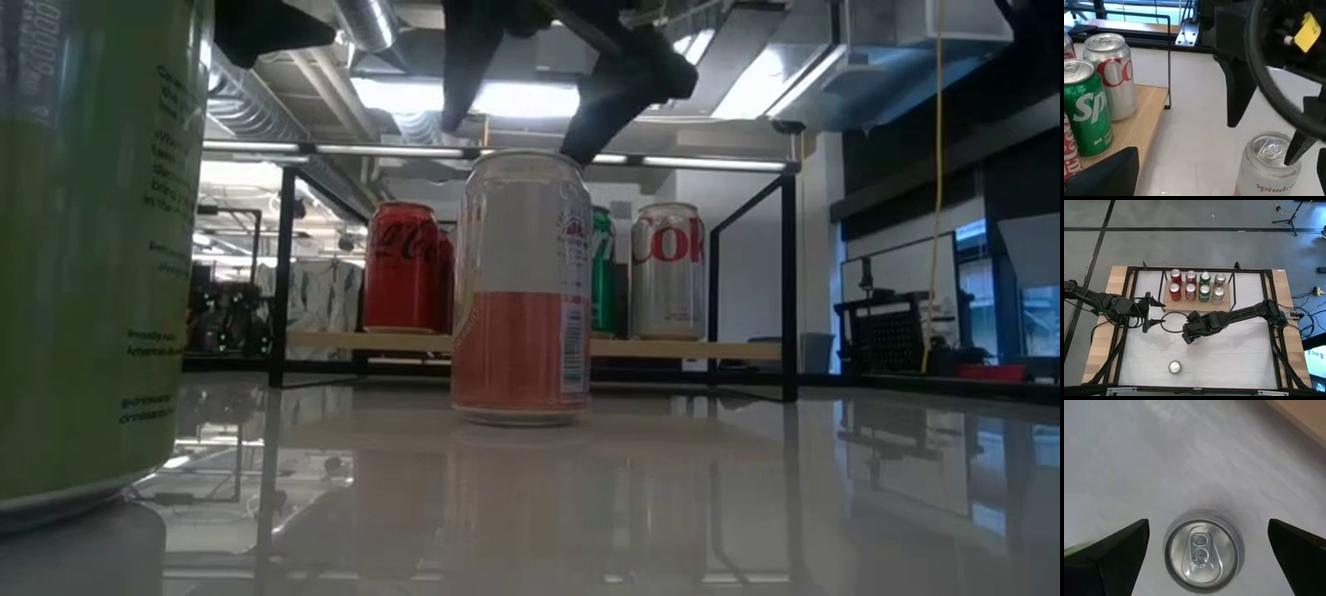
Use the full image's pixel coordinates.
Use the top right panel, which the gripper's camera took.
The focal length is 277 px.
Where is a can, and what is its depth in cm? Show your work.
Pixel: (1264, 185)
Edges: (1237, 175), (1292, 187)
Span in the image = sqrt((1292 - 1237)^2 + (187 - 175)^2) = 56 px
Physical span: about 6.2 cm
Distance = focal length * physical span / span in the image = 277 * 6.2 / 56 = 30.7 cm
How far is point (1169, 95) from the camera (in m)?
0.543
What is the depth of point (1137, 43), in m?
0.748
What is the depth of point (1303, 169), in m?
0.437
